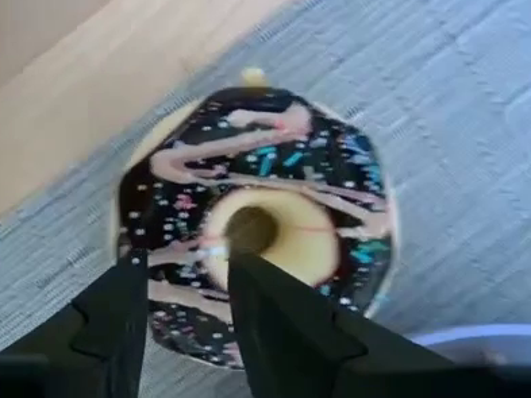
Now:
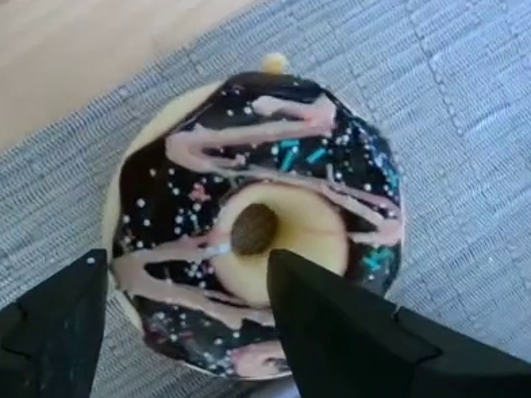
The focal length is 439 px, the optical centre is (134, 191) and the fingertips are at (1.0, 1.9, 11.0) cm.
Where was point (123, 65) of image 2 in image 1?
[157, 87]
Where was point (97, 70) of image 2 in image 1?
[136, 94]
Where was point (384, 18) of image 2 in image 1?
[401, 9]
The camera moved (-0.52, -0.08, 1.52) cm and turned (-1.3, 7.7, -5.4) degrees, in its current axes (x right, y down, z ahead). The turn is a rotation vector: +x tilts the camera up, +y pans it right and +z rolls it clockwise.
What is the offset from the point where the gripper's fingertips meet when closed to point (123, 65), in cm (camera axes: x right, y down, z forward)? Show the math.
In image 1: (157, 87)
Lens distortion: small
Corrected for the turn = (157, 87) rotated by (1.3, -7.7, 5.4) degrees = (108, 76)
Shift in x = 108 − 123 = -15 px
Pixels from centre = 108 − 134 = -26 px
Depth = (focal length × move right − pixels from centre × move ahead) / shift = (439 × (-0.52) − (-26) × 1.52) / (-15) = (-228.28 − (-39.52)) / (-15) = -188.76 / (-15) = 12.6 cm
Right of the camera = (x − centre x) × depth / focal length = (123 − 134) × 12.6 / 439 = -0.3 cm
Down from the camera = (y − centre y) × depth / focal length = (65 − 191) × 12.6 / 439 = -3.6 cm
Offset = (right, down, depth) − fingertips = (-0.3, -3.6, 12.6) − (1.0, 1.9, 11.0) = (-1.3, -5.5, 1.6) cm
Between the fingers? no
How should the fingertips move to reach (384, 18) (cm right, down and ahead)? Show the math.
In image 1: (401, 9)
Lens distortion: small
Corrected for the turn = (401, 9) rotated by (1.3, -7.7, 5.4) degrees = (343, 32)
Shift in x = 343 − 384 = -41 px
Pixels from centre = 343 − 134 = 209 px
Depth = (focal length × move right − pixels from centre × move ahead) / shift = (439 × (-0.52) − 209 × 1.52) / (-41) = (-228.28 − 317.68) / (-41) = -545.96 / (-41) = 13.3 cm
Right of the camera = (x − centre x) × depth / focal length = (384 − 134) × 13.3 / 439 = 7.6 cm
Down from the camera = (y − centre y) × depth / focal length = (18 − 191) × 13.3 / 439 = -5.2 cm
Offset = (right, down, depth) − fingertips = (7.6, -5.2, 13.3) − (1.0, 1.9, 11.0) = (6.6, -7.1, 2.3) cm
Between the fingers? no
